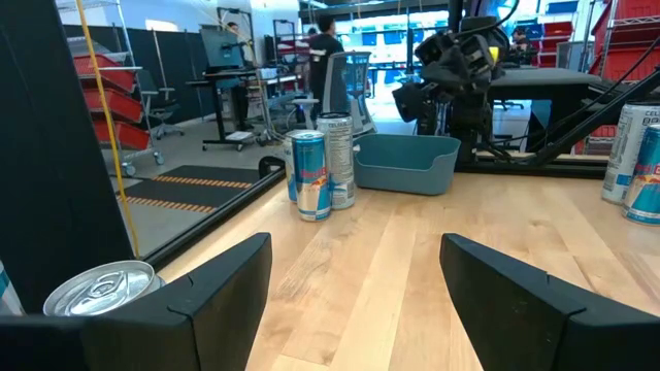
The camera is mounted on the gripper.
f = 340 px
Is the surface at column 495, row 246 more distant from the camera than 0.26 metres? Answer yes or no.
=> Yes
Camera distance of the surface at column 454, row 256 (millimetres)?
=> 108 millimetres or so.
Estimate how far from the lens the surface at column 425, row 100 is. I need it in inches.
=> 23.0 inches, roughly.
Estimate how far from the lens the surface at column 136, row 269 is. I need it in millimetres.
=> It's roughly 217 millimetres from the lens.
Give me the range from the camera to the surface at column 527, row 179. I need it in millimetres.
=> 689 millimetres from the camera.
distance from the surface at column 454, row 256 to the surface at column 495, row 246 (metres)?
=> Best guess: 0.407 metres.
